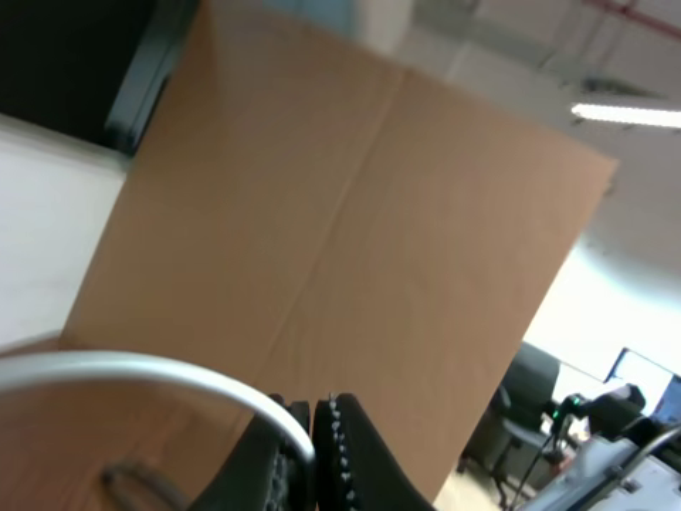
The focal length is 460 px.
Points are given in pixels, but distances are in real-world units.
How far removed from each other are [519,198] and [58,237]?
82.3cm

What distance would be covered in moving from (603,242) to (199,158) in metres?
3.416

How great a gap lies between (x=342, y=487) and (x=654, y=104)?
337.4 centimetres

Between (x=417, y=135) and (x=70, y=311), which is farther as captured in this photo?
(x=70, y=311)

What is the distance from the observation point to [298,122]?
0.865 meters

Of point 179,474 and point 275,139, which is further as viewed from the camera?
point 275,139

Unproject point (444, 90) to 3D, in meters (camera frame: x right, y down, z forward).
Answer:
(0.186, -0.298, 0.844)

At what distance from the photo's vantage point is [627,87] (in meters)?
2.949

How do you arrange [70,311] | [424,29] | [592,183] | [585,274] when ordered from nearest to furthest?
[592,183]
[70,311]
[424,29]
[585,274]

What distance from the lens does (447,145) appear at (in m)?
0.849

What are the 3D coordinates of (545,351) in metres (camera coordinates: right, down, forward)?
(1.546, 0.727, 3.585)

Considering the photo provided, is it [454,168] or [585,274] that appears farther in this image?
[585,274]

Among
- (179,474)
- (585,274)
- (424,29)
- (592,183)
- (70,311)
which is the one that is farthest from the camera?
(585,274)

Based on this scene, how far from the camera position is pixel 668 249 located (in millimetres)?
3460

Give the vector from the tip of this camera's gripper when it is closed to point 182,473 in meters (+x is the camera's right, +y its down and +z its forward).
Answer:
(-0.246, 0.314, 0.622)

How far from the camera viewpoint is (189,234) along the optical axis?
0.892m

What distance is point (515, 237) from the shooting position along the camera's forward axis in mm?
851

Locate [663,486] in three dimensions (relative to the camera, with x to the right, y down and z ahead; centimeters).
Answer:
(16.2, 11.6, 24.0)

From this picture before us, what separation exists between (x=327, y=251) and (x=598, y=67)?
282.3 cm

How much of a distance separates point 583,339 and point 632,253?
2.367ft

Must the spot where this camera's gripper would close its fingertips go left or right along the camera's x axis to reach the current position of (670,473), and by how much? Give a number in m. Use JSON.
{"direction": "right", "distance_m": 0.175}

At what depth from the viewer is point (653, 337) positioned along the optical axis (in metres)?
3.520

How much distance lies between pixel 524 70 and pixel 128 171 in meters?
3.058

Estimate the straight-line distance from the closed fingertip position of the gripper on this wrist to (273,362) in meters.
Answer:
0.829

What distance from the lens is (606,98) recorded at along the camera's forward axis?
302.4 centimetres

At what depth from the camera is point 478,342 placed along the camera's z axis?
2.842 feet

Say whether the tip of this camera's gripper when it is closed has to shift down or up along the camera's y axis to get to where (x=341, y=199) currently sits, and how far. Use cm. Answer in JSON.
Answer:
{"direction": "up", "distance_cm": 13.9}
